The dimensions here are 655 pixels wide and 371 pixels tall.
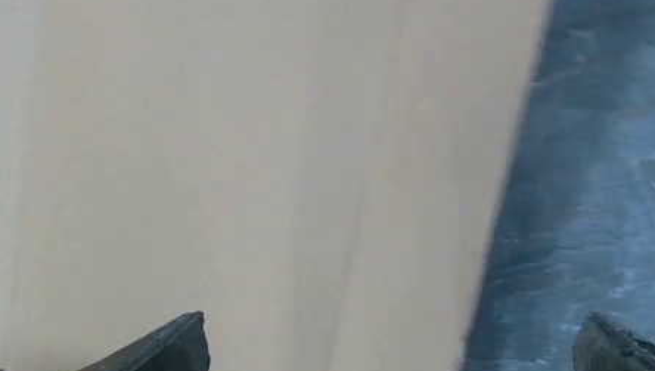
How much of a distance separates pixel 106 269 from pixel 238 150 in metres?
0.093

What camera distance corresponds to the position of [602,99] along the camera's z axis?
0.321 m

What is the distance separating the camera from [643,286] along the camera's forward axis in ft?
0.908

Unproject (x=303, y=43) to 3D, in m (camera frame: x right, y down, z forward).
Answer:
(-0.009, -0.060, 0.285)

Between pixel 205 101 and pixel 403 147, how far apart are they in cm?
9.5

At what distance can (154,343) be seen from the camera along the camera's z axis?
0.123m

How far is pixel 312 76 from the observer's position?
0.282m

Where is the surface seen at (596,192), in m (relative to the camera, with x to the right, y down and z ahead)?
(0.132, 0.003, 0.301)

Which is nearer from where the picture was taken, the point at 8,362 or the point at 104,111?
the point at 104,111

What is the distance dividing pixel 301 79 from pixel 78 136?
12.0cm

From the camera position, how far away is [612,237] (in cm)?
29.0

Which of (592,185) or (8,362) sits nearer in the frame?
(592,185)

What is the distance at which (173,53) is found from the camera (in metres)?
0.309

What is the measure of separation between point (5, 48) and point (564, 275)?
0.294 meters

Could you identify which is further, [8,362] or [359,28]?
[8,362]

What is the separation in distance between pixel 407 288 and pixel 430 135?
6.4 cm

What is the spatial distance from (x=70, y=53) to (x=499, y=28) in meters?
0.206

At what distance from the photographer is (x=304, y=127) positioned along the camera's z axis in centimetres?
28.3

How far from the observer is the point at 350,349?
274 mm

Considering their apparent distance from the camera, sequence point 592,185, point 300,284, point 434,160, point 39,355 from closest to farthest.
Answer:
point 434,160 → point 300,284 → point 592,185 → point 39,355

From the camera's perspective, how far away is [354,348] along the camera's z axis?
0.894 ft

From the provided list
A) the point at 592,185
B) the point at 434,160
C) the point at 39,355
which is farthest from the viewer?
the point at 39,355

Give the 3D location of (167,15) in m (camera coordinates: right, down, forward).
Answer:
(-0.072, -0.077, 0.311)
